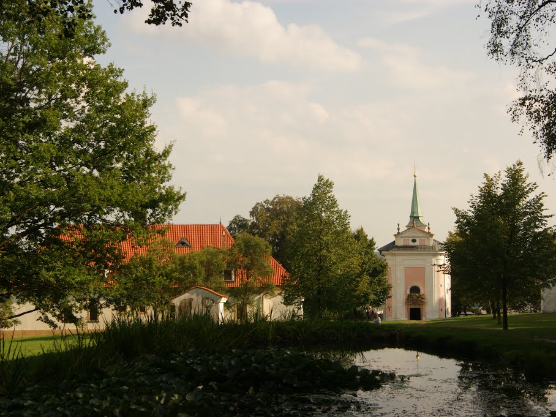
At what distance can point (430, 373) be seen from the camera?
12349 mm

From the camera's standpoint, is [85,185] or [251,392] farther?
[85,185]

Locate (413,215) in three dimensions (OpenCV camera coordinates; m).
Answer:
(17.95, 0.89, 76.53)

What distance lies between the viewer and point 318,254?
29.8 meters

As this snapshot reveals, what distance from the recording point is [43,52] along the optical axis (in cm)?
1982

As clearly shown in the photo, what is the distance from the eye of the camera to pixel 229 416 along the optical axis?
24.3 ft

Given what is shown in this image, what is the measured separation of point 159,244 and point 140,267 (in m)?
7.66

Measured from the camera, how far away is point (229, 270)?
39181 millimetres

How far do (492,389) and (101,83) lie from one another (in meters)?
15.9

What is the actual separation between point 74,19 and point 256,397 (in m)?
7.18

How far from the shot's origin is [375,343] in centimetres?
1934

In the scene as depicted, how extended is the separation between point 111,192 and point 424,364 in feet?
34.6

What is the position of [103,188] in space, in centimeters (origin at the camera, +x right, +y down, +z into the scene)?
(-553, -64, 1804)

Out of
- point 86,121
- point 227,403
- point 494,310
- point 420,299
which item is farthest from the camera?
point 420,299

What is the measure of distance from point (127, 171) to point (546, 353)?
14.0 meters

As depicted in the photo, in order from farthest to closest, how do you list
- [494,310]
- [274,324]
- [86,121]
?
[494,310] > [86,121] > [274,324]

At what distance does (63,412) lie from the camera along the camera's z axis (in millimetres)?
6345

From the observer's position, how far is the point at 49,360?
8822 millimetres

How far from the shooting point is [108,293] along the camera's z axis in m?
19.2

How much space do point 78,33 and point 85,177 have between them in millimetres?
5794

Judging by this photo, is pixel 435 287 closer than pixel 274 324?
No

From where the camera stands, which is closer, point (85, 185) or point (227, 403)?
point (227, 403)

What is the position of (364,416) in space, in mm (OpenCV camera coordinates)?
(1192, 2868, 7942)
